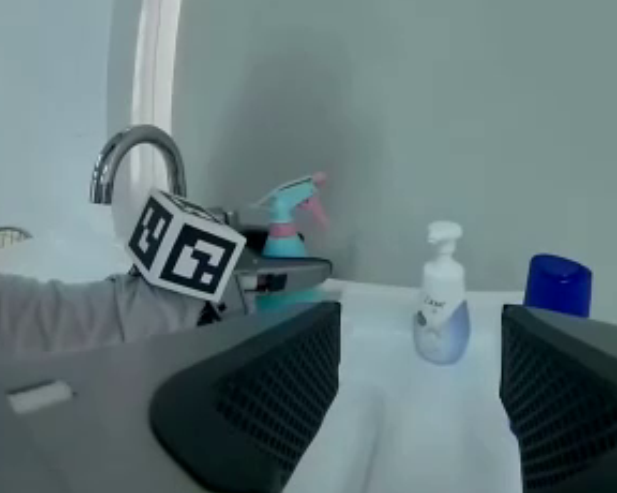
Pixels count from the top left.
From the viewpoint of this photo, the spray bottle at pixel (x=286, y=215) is 384mm away.
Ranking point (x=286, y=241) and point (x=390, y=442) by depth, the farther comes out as point (x=286, y=241).
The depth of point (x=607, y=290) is 430mm.
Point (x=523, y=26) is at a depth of 350mm.
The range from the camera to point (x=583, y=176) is 388mm.
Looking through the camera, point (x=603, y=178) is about 374mm away.
